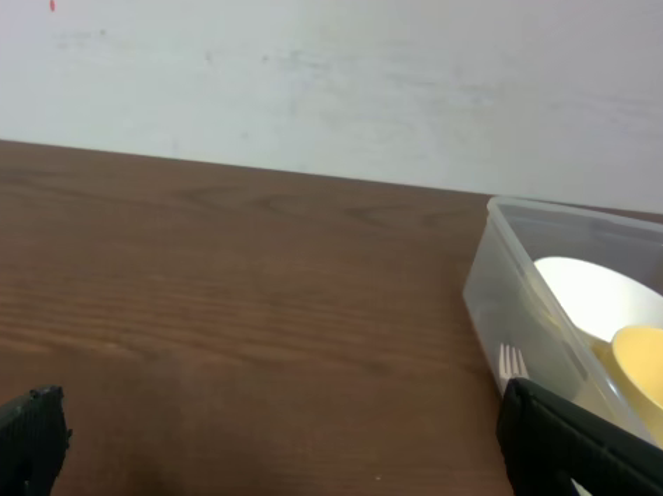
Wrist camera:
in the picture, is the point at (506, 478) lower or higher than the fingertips In the picture, the point at (506, 478) appears lower than the fingertips.
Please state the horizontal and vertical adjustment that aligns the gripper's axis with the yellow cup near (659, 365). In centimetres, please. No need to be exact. Shift 23 centimetres right and 11 centimetres down.
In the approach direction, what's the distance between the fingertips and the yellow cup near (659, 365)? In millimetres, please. About 137 millimetres along the axis.
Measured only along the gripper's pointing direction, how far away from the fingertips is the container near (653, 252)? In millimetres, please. Around 281 millimetres forward.
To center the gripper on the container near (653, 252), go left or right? Looks like right.
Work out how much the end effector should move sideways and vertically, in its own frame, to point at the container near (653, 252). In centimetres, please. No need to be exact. Move 33 centimetres right and 11 centimetres down.
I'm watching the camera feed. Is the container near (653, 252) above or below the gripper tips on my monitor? In the photo, the container near (653, 252) is above the gripper tips.
